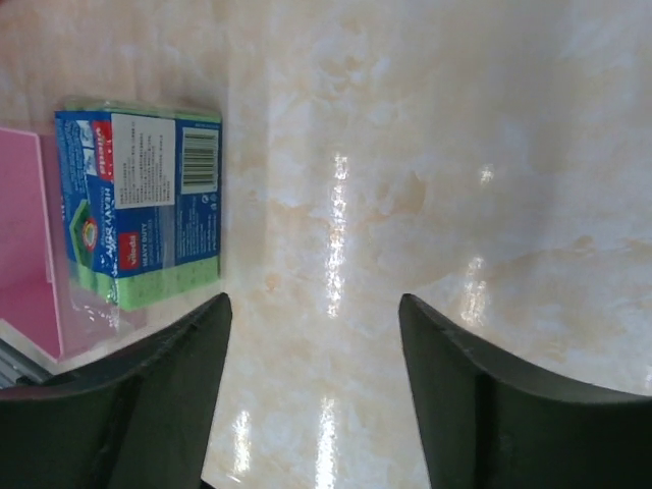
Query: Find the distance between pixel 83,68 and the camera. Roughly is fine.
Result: roughly 33 centimetres
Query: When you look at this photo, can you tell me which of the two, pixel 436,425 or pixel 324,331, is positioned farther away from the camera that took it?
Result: pixel 324,331
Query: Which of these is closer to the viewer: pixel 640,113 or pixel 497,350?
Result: pixel 497,350
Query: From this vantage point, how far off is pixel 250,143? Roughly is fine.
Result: roughly 25 centimetres
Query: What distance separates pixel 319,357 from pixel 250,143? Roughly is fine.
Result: roughly 14 centimetres
